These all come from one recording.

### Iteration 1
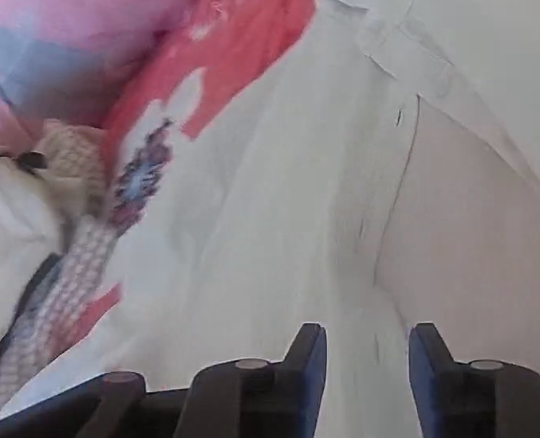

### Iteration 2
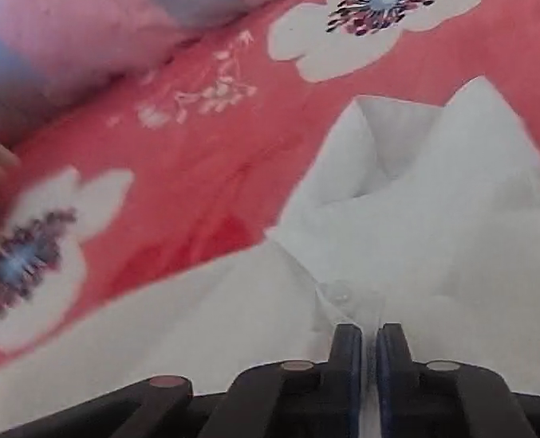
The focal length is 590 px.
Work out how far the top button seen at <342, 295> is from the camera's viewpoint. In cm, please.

That's 26 cm.

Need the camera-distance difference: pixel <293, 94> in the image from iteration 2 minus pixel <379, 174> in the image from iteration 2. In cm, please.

by 17 cm

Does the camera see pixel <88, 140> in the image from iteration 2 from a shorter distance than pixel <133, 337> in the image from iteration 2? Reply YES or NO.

NO

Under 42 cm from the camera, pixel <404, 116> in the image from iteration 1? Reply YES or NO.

YES

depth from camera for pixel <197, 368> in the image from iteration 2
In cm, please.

That's 27 cm.

